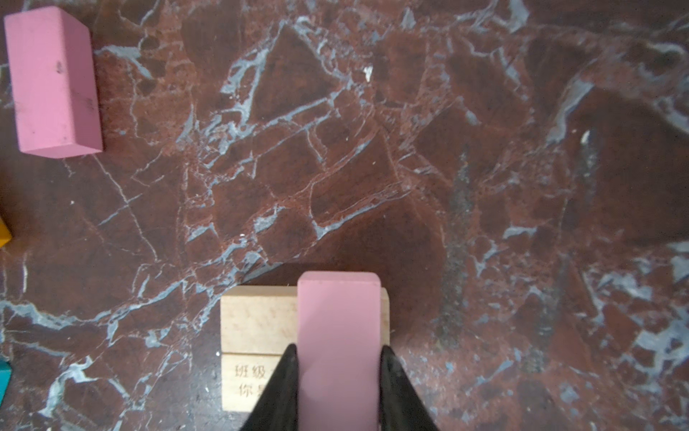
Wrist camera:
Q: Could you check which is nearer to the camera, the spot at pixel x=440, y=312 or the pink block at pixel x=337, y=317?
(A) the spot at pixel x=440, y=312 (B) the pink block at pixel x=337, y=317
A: B
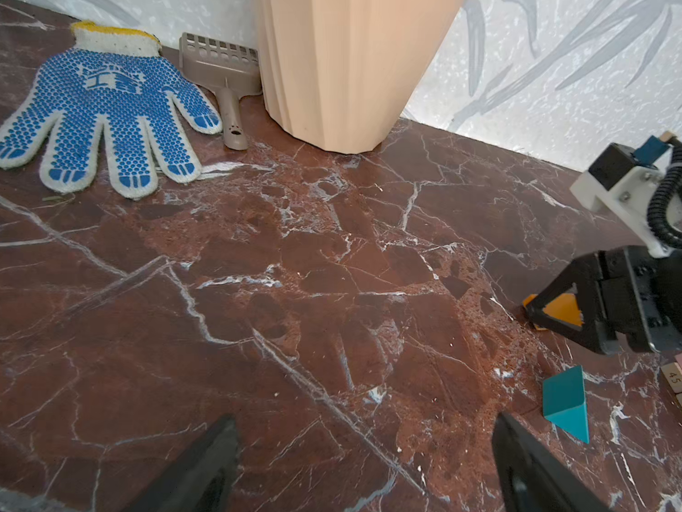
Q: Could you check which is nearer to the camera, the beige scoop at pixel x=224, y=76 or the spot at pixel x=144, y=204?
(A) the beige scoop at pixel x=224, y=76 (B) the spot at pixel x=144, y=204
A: B
